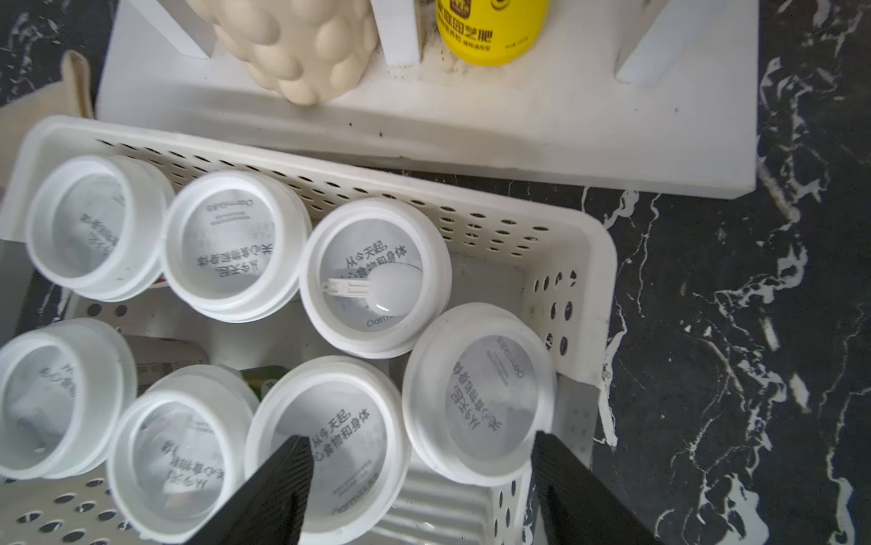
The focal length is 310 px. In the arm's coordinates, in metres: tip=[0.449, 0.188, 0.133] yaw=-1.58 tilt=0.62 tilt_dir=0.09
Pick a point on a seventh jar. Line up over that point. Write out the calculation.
Seventh jar: at (478, 399)
Spot straight below the gripper: (429, 422)
Error right in the picture ≈ 0.021 m
Error up in the picture ≈ 0.007 m
Picture right, in the arm's axes = (cos(yaw), sin(yaw)) = (cos(-1.58), sin(-1.58)) = (-0.009, -1.000)
Picture up, in the arm's axes = (-sin(yaw), cos(yaw)) = (1.000, -0.009)
Move = error right × picture right + error up × picture up = 0.021 × (-0.009, -1.000) + 0.007 × (1.000, -0.009) = (0.007, -0.021) m
Goal = tip + move = (0.449, 0.188) + (0.007, -0.021) = (0.456, 0.167) m
Length of the move = √(0.007² + (-0.021)²) = 0.022 m
Already lined up (within 0.02 m)? 0.022 ≥ 0.02, so no
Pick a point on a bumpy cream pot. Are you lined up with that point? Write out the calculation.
Bumpy cream pot: at (301, 52)
Spot straight below the gripper: (429, 422)
Error right in the picture ≈ -0.075 m
Error up in the picture ≈ 0.179 m
Picture right, in the arm's axes = (cos(yaw), sin(yaw)) = (cos(-1.58), sin(-1.58)) = (-0.009, -1.000)
Picture up, in the arm's axes = (-sin(yaw), cos(yaw)) = (1.000, -0.009)
Move = error right × picture right + error up × picture up = -0.075 × (-0.009, -1.000) + 0.179 × (1.000, -0.009) = (0.180, 0.073) m
Goal = tip + move = (0.449, 0.188) + (0.180, 0.073) = (0.629, 0.261) m
Length of the move = √(0.180² + 0.073²) = 0.194 m
Lined up (within 0.02 m)? 0.194 ≥ 0.02, so no
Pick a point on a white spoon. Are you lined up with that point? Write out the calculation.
White spoon: at (378, 287)
Spot straight below the gripper: (429, 422)
Error right in the picture ≈ -0.024 m
Error up in the picture ≈ 0.052 m
Picture right, in the arm's axes = (cos(yaw), sin(yaw)) = (cos(-1.58), sin(-1.58)) = (-0.009, -1.000)
Picture up, in the arm's axes = (-sin(yaw), cos(yaw)) = (1.000, -0.009)
Move = error right × picture right + error up × picture up = -0.024 × (-0.009, -1.000) + 0.052 × (1.000, -0.009) = (0.052, 0.024) m
Goal = tip + move = (0.449, 0.188) + (0.052, 0.024) = (0.501, 0.212) m
Length of the move = √(0.052² + 0.024²) = 0.057 m
Lined up (within 0.02 m)? 0.057 ≥ 0.02, so no
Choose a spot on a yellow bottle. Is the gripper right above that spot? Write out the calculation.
Yellow bottle: at (490, 33)
Spot straight below the gripper: (429, 422)
Error right in the picture ≈ 0.033 m
Error up in the picture ≈ 0.192 m
Picture right, in the arm's axes = (cos(yaw), sin(yaw)) = (cos(-1.58), sin(-1.58)) = (-0.009, -1.000)
Picture up, in the arm's axes = (-sin(yaw), cos(yaw)) = (1.000, -0.009)
Move = error right × picture right + error up × picture up = 0.033 × (-0.009, -1.000) + 0.192 × (1.000, -0.009) = (0.192, -0.035) m
Goal = tip + move = (0.449, 0.188) + (0.192, -0.035) = (0.641, 0.153) m
Length of the move = √(0.192² + (-0.035)²) = 0.195 m
Lined up (within 0.02 m)? 0.195 ≥ 0.02, so no
